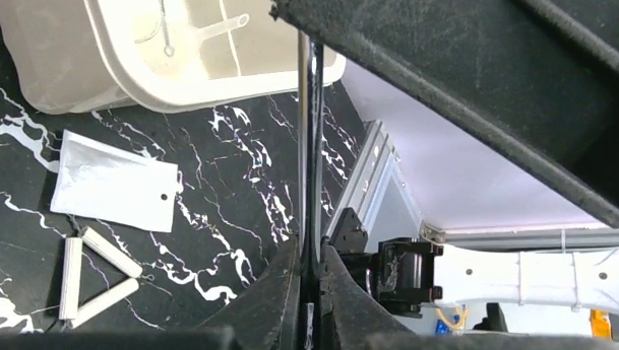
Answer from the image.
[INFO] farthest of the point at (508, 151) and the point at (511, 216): the point at (511, 216)
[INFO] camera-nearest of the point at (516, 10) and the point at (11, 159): the point at (516, 10)
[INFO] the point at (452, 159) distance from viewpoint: 747 millimetres
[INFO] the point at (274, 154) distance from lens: 507 millimetres
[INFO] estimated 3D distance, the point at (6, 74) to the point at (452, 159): 637 millimetres
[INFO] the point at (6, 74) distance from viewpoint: 289 millimetres
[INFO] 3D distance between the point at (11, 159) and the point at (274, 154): 270 millimetres
